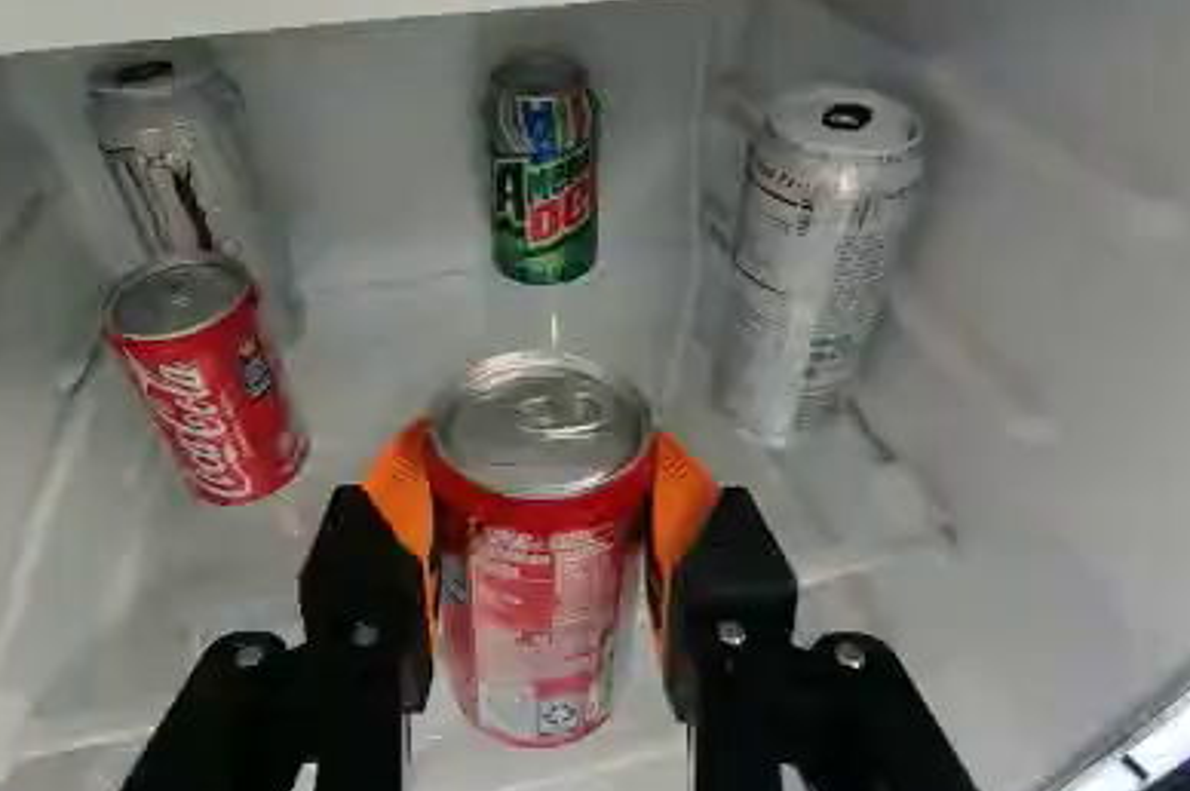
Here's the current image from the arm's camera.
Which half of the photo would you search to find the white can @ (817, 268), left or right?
right

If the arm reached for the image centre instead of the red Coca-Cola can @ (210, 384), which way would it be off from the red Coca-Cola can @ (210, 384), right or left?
right

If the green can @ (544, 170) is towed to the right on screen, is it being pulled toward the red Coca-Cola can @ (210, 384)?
no

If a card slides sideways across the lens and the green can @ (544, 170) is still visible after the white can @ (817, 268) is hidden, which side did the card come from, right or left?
right

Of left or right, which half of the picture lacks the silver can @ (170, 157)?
right

